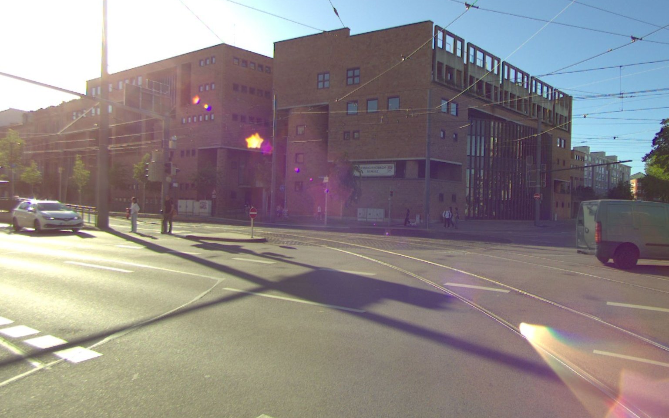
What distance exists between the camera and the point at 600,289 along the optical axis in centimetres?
773

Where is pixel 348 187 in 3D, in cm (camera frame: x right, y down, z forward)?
(143, -196, 4127)

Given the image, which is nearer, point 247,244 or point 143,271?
point 143,271

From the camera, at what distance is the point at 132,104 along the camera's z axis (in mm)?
19751

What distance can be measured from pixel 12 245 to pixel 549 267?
17.7 meters

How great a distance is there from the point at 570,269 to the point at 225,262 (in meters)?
8.61

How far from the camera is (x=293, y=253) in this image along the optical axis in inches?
520

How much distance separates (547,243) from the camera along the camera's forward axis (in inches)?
730

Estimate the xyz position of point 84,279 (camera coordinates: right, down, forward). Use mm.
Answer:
(-4884, 1328, 8741)

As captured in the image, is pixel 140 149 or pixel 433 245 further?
pixel 140 149

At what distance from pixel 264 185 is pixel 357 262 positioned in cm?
3944

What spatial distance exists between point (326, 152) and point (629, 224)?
1705 inches

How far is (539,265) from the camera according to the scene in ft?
36.1

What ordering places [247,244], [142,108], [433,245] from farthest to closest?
[142,108], [433,245], [247,244]

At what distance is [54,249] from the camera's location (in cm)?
1475

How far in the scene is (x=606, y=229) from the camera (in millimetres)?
11062

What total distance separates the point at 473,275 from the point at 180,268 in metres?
6.67

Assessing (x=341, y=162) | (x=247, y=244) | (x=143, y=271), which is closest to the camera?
(x=143, y=271)

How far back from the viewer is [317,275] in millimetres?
9107

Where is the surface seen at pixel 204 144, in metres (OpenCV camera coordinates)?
(-17.05, -8.12, 57.73)

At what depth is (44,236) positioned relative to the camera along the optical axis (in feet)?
64.1

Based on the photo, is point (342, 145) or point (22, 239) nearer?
point (22, 239)

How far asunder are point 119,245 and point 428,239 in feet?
41.2
